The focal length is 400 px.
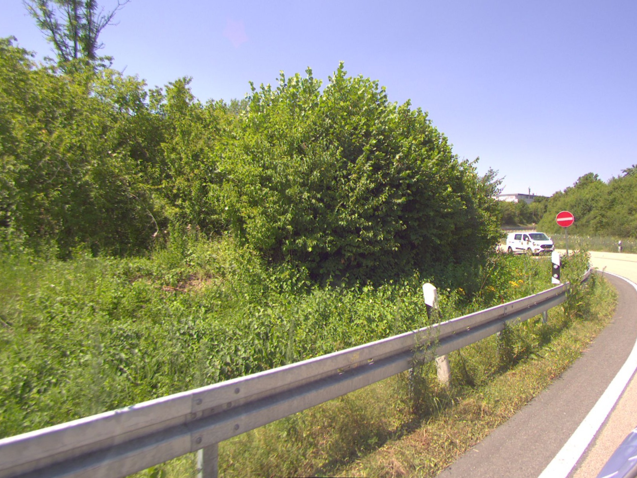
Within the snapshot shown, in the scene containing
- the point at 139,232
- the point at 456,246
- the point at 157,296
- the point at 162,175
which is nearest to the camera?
the point at 157,296

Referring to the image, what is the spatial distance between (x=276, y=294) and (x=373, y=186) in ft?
11.0

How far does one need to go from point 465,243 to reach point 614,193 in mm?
76909

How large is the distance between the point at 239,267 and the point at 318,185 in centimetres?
231

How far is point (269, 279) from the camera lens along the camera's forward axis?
731 centimetres

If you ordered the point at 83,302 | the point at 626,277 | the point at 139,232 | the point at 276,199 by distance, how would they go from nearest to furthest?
the point at 83,302
the point at 276,199
the point at 139,232
the point at 626,277

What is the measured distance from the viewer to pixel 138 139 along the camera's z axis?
1183cm

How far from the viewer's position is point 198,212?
1196cm

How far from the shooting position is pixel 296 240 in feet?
23.5

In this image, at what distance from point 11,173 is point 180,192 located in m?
4.32

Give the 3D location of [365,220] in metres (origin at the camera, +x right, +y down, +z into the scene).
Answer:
(0.95, -0.36, 7.98)

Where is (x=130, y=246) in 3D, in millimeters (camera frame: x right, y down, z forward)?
(-4446, 165, 9477)

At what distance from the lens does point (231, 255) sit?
7179 mm

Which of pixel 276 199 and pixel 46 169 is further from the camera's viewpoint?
pixel 46 169

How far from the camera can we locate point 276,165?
741 cm

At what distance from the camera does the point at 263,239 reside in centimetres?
752

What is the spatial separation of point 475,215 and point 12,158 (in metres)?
12.8

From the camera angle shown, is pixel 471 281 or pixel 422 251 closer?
pixel 471 281

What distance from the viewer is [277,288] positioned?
7182 millimetres

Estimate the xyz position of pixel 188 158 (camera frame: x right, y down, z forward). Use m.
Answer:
(-4.34, -2.60, 13.33)

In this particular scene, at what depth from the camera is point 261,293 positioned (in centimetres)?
666

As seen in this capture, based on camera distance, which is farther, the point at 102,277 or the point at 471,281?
the point at 471,281

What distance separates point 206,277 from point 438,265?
5710 millimetres
